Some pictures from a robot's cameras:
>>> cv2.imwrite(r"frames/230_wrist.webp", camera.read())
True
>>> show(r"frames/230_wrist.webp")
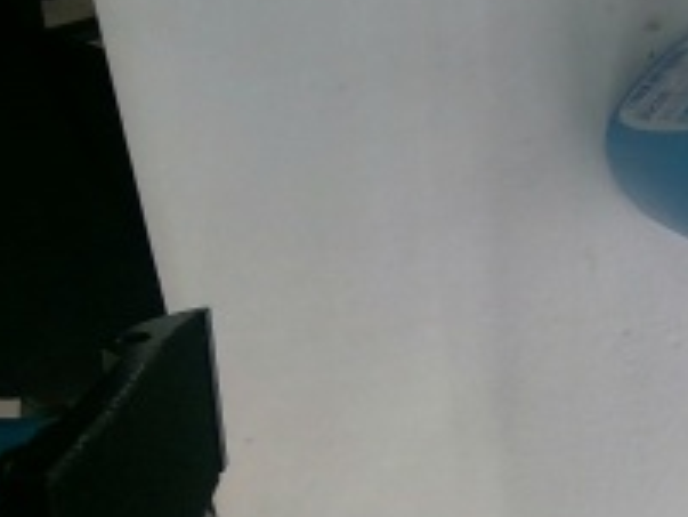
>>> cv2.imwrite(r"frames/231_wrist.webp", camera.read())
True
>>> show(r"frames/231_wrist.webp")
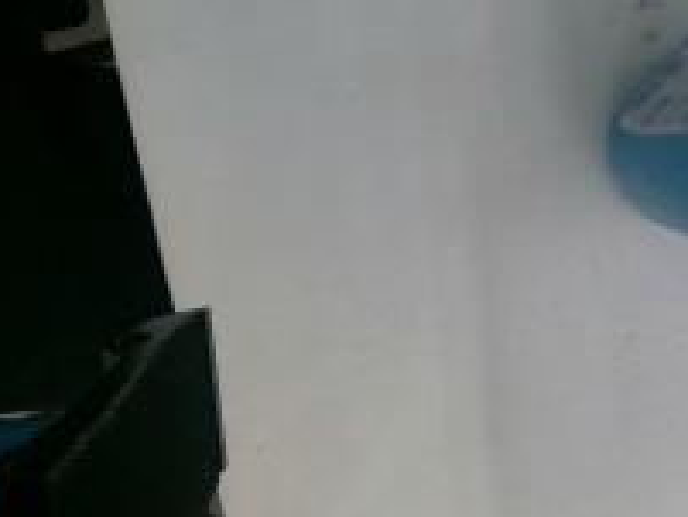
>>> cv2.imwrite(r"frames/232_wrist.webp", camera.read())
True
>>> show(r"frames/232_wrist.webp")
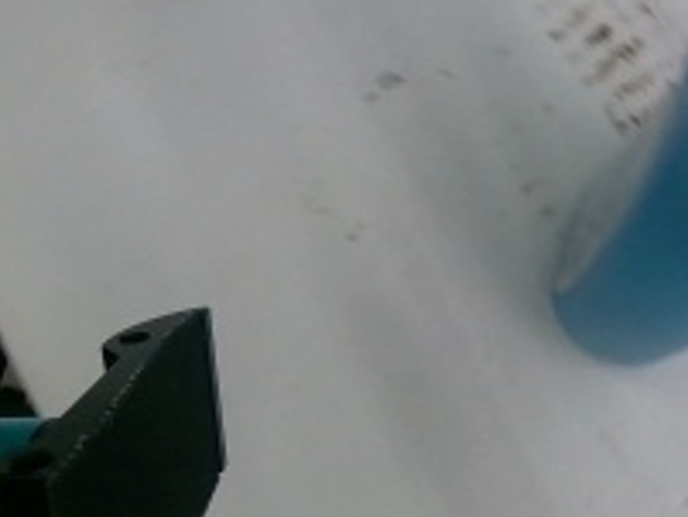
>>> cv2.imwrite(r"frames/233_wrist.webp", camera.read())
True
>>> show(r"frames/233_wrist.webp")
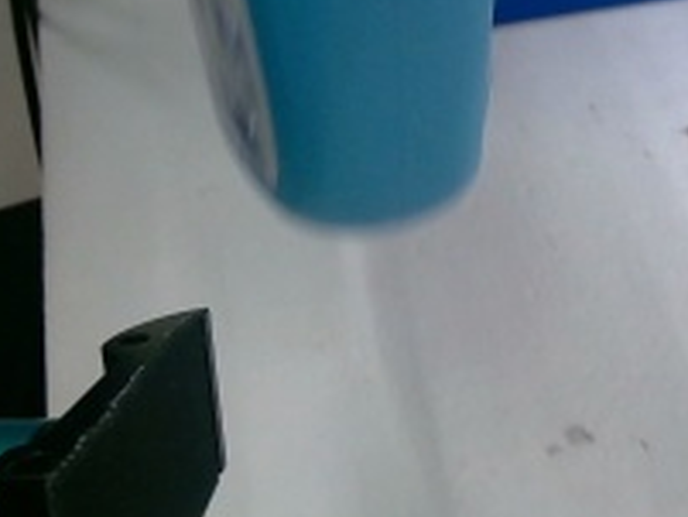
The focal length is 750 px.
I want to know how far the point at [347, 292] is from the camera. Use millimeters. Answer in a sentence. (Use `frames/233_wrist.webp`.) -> Measured from the camera, the point at [347, 292] is 265 mm away.
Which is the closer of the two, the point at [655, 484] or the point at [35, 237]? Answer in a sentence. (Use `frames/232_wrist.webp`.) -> Looking at the point at [655, 484] and the point at [35, 237], what sits nearer the lens is the point at [655, 484].
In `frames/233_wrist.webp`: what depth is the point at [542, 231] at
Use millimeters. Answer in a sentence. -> The camera sees the point at [542, 231] at a depth of 273 mm.
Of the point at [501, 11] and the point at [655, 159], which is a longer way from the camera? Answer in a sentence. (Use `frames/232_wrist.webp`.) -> Of the point at [501, 11] and the point at [655, 159], the more remote from the camera is the point at [501, 11].
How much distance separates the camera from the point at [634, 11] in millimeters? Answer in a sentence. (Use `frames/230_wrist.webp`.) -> The distance between the lens and the point at [634, 11] is 243 mm.
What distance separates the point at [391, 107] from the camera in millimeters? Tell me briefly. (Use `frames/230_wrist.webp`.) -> The depth of the point at [391, 107] is 258 mm.
